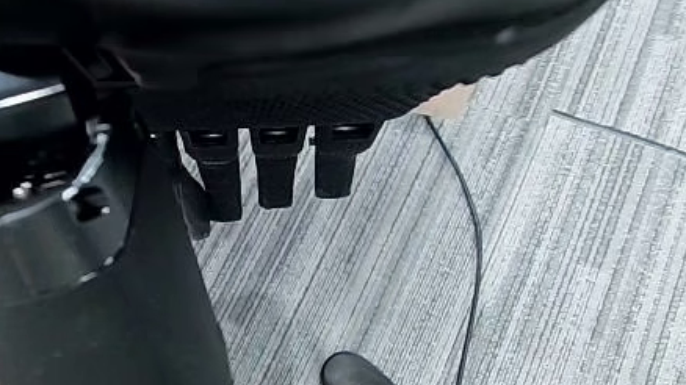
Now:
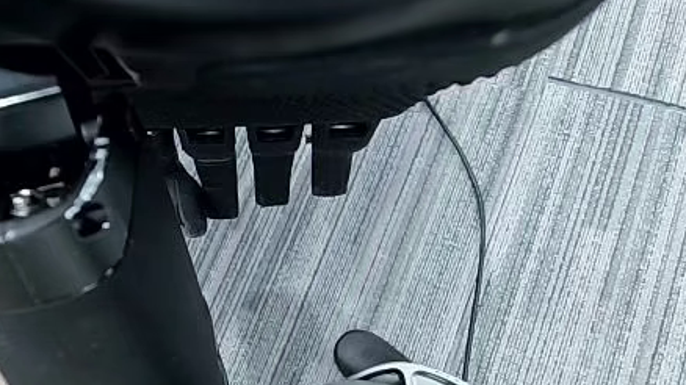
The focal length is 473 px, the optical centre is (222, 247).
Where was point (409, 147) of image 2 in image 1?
[410, 169]
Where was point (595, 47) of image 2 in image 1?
[601, 85]
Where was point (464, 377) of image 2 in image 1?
out of view
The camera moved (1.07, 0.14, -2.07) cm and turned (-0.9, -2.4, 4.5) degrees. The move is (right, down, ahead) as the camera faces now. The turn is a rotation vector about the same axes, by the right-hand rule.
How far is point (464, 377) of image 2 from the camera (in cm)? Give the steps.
In image 1: out of view, so can't triangulate
Depth by eye ~ 48.2 cm
